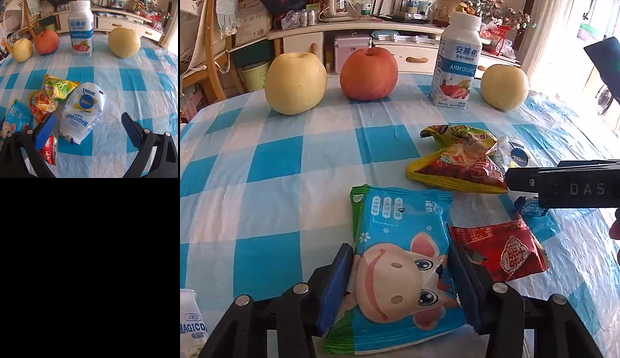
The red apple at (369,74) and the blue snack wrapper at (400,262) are 216 mm apart.
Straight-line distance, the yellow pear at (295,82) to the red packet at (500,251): 248 mm.
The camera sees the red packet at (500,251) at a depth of 120 mm.
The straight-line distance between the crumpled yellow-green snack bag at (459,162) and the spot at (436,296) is 107 mm.
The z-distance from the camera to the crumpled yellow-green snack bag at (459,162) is 163 mm.
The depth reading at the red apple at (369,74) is 230 mm.
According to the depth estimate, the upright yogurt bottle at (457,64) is 232 mm from the camera.
